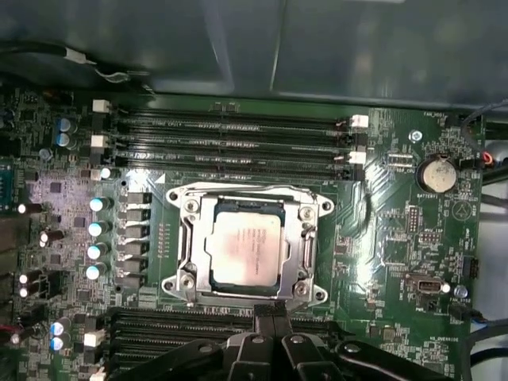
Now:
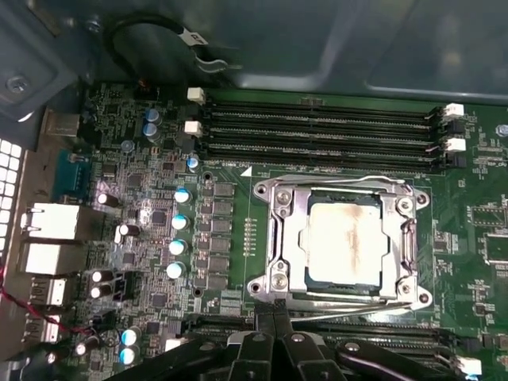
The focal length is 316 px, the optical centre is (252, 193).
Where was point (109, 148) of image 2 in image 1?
[28, 155]
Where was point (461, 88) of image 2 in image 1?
[373, 94]
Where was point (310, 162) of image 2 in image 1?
[221, 169]
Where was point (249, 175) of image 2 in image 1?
[163, 181]
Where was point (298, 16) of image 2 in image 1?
[173, 44]
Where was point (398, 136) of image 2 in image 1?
[308, 143]
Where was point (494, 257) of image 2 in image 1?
[391, 259]
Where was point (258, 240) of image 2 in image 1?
[171, 244]
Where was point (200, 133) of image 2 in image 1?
[108, 146]
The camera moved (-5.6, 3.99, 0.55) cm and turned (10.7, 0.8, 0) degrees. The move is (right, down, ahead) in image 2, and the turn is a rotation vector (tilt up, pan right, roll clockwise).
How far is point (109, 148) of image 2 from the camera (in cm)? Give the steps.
Match in image 1: (28, 155)
Lens distortion: small
Without the rotation = (28, 155) rotated by (-10.7, -0.8, 0) degrees = (22, 214)
Disparity in x = 22 - 109 = -87 px
Pixels from centre = 22 - 252 = -230 px
Depth = (focal length * move right - pixels from centre * move ahead) / disparity = (316 * (-5.6) - (-230) * 0.55) / (-87) = (-1769.6 - (-126.5)) / (-87) = -1643.1 / (-87) = 18.9 cm
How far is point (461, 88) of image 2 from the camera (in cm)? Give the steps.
Match in image 1: (373, 94)
Lens distortion: small
Without the rotation = (373, 94) rotated by (-10.7, -0.8, 0) degrees = (363, 156)
Disparity in x = 363 - 461 = -98 px
Pixels from centre = 363 - 252 = 111 px
Depth = (focal length * move right - pixels from centre * move ahead) / disparity = (316 * (-5.6) - 111 * 0.55) / (-98) = (-1769.6 - 61.05) / (-98) = -1830.65 / (-98) = 18.7 cm
